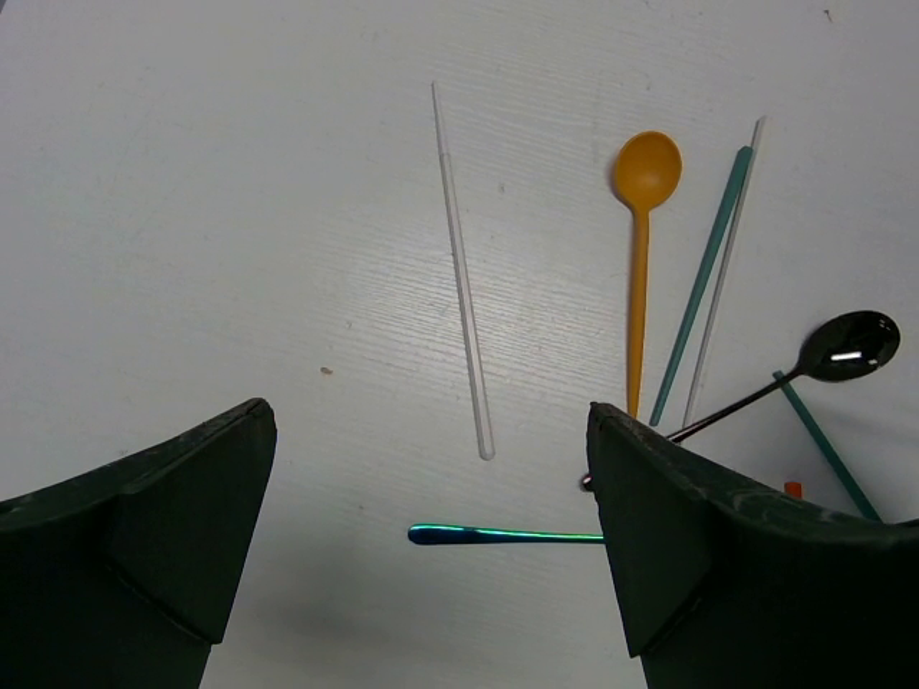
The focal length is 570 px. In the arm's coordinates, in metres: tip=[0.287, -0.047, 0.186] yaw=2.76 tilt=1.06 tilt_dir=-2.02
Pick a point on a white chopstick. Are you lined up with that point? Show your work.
White chopstick: at (461, 273)
Where the gripper would land, going straight down: (407, 431)
Offset right in the picture ~ 0.031 m
Offset up in the picture ~ 0.092 m
Picture right, in the arm's axes = (cos(yaw), sin(yaw)) = (cos(2.76), sin(2.76)) = (-0.928, 0.372)
Picture up, in the arm's axes = (-sin(yaw), cos(yaw)) = (-0.372, -0.928)
Move = offset right * picture right + offset up * picture up = 0.031 * (-0.928, 0.372) + 0.092 * (-0.372, -0.928) = (-0.063, -0.074) m
Goal = tip + move = (0.287, -0.047) + (-0.063, -0.074) = (0.224, -0.121) m
Distance to move = sqrt((-0.063)**2 + (-0.074)**2) = 0.097 m
Lined up (within 0.02 m)? 0.097 >= 0.02, so no
